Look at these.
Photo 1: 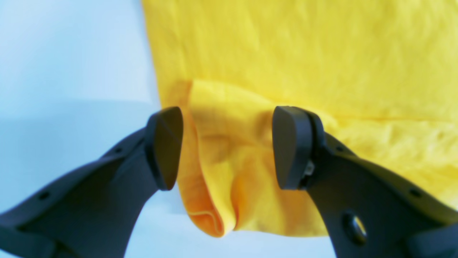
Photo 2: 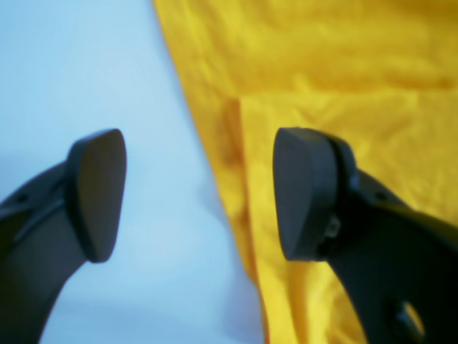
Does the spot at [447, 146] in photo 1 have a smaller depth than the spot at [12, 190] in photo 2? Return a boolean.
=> True
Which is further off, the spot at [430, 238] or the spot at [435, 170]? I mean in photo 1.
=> spot at [435, 170]
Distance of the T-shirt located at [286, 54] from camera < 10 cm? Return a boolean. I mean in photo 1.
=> False
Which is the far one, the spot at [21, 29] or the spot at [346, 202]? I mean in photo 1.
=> spot at [21, 29]
